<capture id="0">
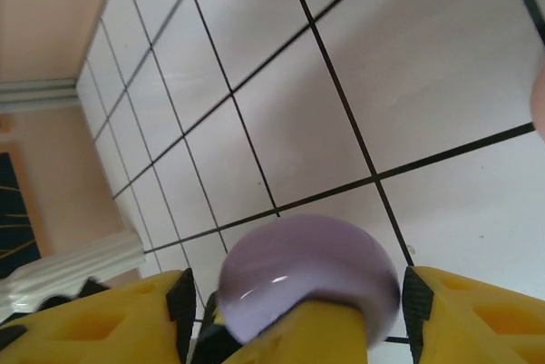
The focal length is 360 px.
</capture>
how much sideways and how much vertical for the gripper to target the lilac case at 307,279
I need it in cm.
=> Right: 0.2 centimeters, up: 1.2 centimeters.
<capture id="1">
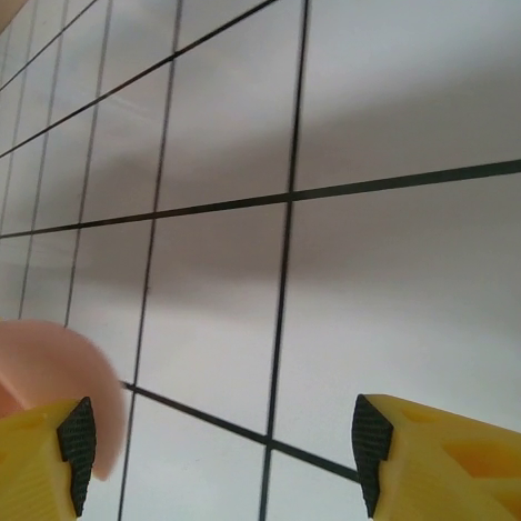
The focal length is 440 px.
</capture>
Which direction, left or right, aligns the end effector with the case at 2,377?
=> Left.
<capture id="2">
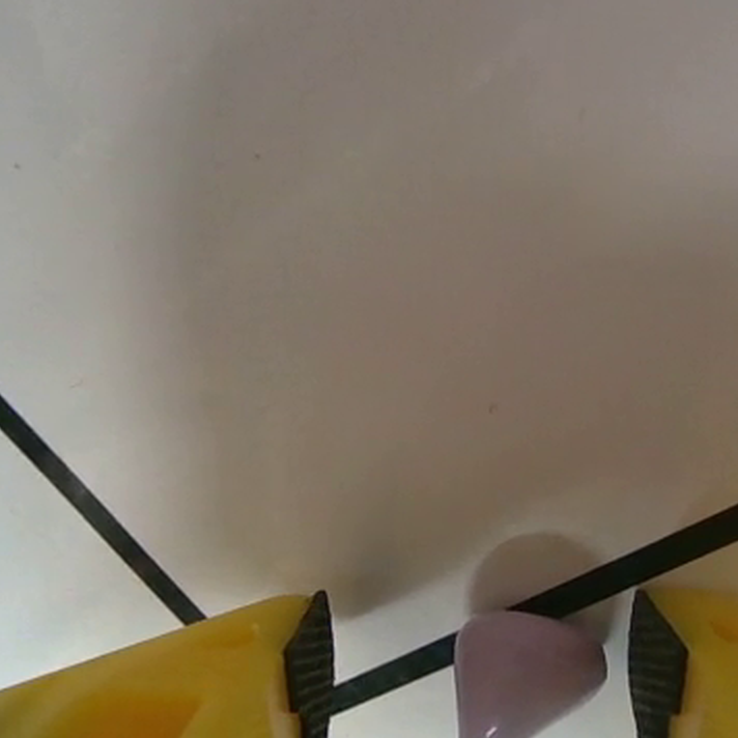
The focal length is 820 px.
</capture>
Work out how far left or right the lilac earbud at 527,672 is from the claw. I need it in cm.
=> Right: 0.5 centimeters.
